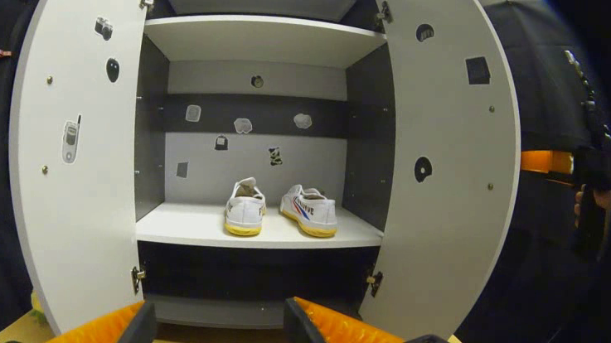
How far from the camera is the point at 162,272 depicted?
543 millimetres

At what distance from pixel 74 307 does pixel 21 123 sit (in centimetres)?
23.9

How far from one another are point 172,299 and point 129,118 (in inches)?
16.69

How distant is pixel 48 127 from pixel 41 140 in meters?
0.018

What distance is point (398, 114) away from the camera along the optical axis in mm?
461

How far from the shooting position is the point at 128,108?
333mm

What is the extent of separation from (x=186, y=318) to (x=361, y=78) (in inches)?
28.09

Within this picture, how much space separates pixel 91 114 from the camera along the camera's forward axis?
227 millimetres

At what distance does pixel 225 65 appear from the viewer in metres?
0.646

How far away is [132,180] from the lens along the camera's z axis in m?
0.362

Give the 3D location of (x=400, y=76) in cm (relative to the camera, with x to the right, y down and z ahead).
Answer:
(18.6, -19.0, 43.9)

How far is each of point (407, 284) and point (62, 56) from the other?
1.848 feet

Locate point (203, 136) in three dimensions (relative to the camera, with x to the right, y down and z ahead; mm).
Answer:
(-264, -108, 652)

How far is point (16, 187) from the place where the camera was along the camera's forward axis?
0.116 metres

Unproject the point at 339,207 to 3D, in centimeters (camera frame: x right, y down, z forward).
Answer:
(10.0, 11.3, 74.7)

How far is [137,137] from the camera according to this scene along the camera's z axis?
1.364 feet

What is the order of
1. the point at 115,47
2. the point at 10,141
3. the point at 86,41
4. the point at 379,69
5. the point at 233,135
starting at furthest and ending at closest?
1. the point at 233,135
2. the point at 379,69
3. the point at 115,47
4. the point at 86,41
5. the point at 10,141

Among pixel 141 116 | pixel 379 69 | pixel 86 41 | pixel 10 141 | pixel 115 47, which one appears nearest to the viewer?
pixel 10 141

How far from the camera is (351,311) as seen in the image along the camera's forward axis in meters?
0.494

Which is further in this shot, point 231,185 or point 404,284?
point 231,185

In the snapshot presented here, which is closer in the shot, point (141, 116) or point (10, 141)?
point (10, 141)

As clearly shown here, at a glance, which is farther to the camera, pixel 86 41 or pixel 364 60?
pixel 364 60

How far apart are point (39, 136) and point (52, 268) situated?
151 mm
